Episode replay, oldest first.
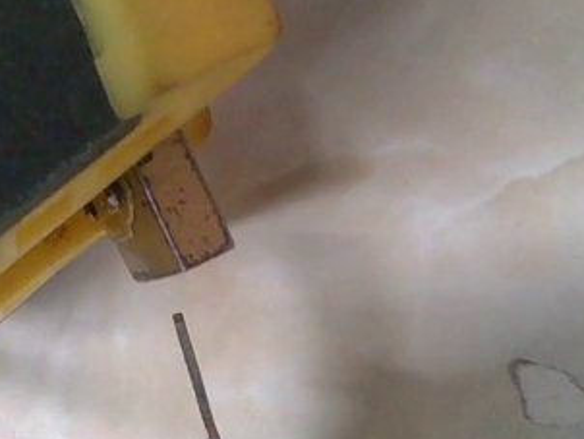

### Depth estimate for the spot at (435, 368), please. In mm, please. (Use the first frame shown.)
101

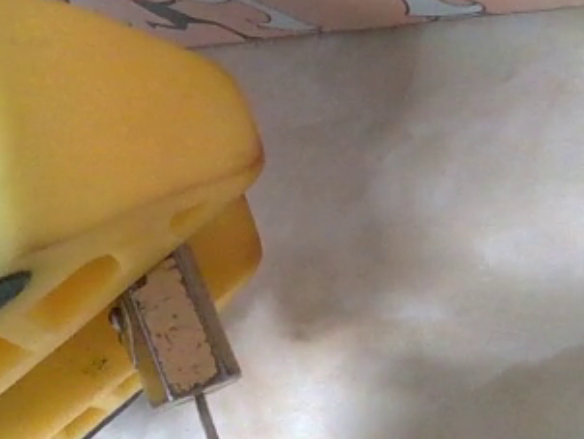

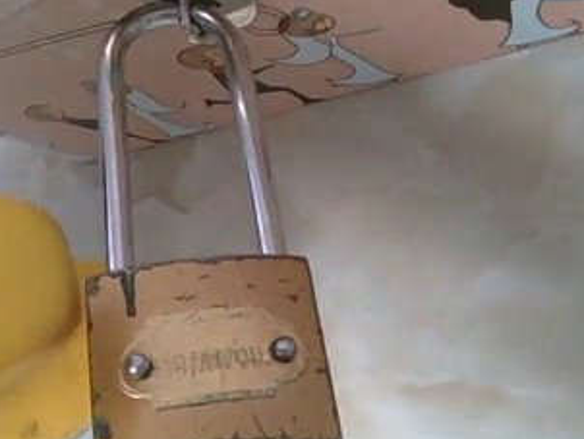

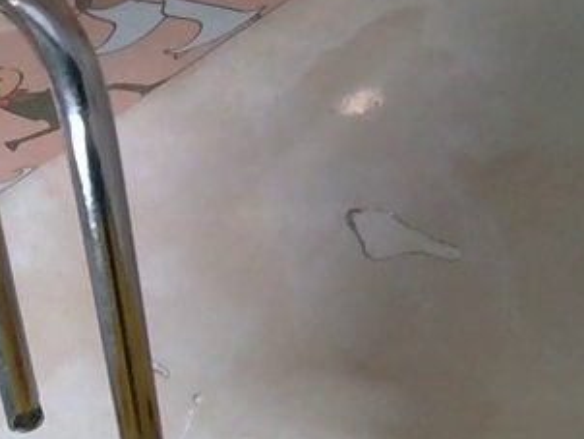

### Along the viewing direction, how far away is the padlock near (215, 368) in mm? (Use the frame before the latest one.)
92

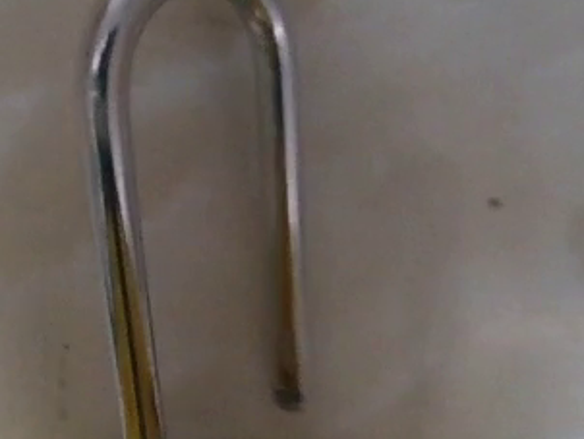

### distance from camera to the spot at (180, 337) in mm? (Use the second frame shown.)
92

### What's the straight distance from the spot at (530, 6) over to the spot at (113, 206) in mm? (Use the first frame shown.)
61

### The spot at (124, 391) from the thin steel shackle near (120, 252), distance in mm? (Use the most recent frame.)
15

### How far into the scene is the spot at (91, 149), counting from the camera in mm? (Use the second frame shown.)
72

